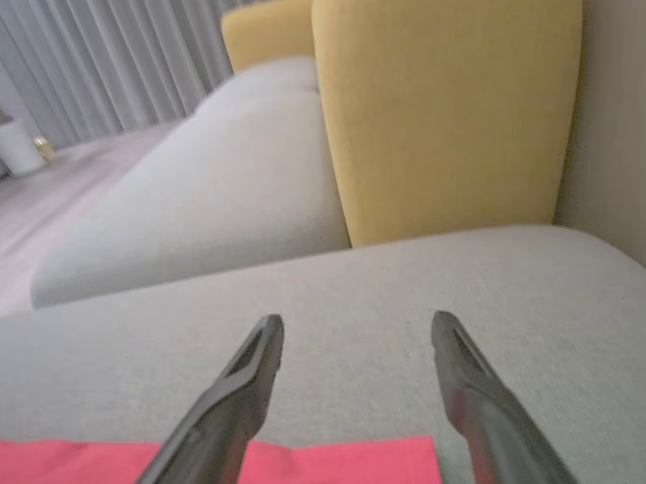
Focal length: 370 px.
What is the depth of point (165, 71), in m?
3.172
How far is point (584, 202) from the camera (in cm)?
49.6
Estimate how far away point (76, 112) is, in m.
3.278
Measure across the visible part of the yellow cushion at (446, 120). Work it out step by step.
Actual size ≈ 30.5 cm
Opposite edges: (326, 120), (570, 120)
Apparent size = 570 - 326 = 244 px
